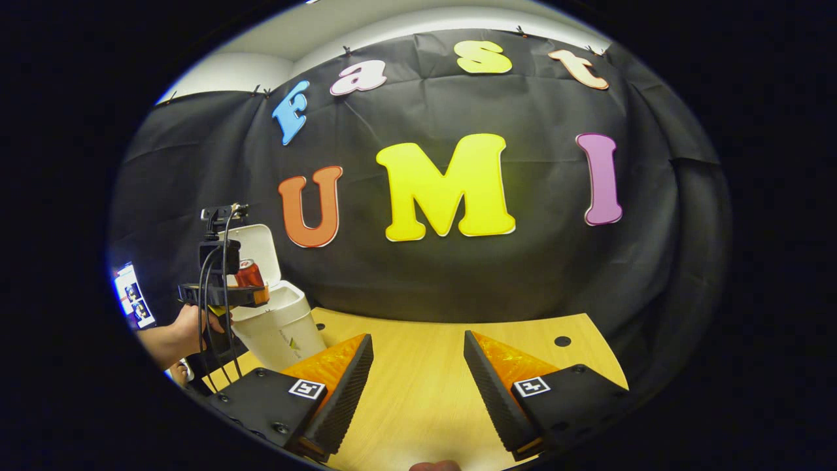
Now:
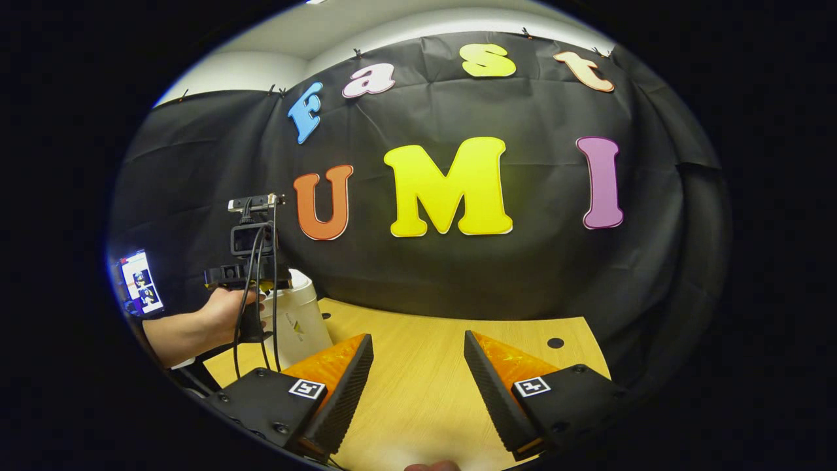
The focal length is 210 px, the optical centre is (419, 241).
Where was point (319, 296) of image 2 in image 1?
[312, 306]
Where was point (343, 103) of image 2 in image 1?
[331, 101]
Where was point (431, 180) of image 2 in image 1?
[428, 179]
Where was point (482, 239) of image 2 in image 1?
[483, 240]
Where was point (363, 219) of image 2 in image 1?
[356, 223]
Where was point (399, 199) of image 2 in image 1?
[395, 201]
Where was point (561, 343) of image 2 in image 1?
[568, 341]
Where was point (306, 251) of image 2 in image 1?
[295, 260]
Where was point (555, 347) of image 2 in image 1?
[562, 345]
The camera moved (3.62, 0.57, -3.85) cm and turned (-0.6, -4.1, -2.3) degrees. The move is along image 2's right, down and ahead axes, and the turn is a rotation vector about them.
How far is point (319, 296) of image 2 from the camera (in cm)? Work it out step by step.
Match in image 1: (312, 306)
Lens distortion: too large to triangulate
Depth by eye ~ 86.2 cm
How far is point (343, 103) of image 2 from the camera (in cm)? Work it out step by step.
Match in image 1: (331, 101)
Lens distortion: too large to triangulate
Depth by eye ~ 65.1 cm
